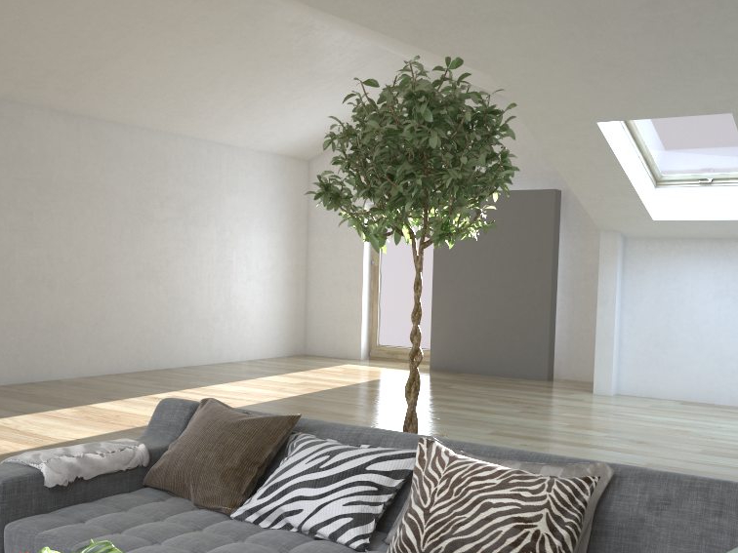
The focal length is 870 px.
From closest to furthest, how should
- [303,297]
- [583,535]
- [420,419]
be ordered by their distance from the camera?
[583,535]
[420,419]
[303,297]

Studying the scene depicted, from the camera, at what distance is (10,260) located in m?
8.66

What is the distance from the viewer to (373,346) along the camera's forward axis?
12077 mm

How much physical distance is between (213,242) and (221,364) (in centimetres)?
153

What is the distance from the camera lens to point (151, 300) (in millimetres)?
10142

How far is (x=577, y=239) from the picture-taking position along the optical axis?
1022 centimetres

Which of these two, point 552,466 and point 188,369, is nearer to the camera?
point 552,466

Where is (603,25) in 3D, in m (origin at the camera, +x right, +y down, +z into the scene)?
(1.58, -1.68, 5.91)

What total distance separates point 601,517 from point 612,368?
681cm

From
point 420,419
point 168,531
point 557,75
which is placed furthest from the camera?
point 420,419

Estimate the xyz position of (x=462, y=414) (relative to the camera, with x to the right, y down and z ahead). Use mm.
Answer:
(812, 1208, 7461)

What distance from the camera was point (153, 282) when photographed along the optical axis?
1017 cm

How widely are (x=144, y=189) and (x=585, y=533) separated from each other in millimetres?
8503

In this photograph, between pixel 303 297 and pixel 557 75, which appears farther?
pixel 303 297

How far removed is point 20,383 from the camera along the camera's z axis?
8745mm

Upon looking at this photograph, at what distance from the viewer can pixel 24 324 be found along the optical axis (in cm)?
880

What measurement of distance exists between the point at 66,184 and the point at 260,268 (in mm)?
3122

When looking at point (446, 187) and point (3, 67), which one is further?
point (3, 67)

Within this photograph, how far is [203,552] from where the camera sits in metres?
2.48

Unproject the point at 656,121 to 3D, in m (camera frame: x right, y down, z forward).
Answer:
(2.50, -1.34, 7.55)

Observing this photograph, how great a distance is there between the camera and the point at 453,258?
10.8 m

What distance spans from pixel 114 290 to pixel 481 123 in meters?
7.16

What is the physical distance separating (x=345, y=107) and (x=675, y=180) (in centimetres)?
437
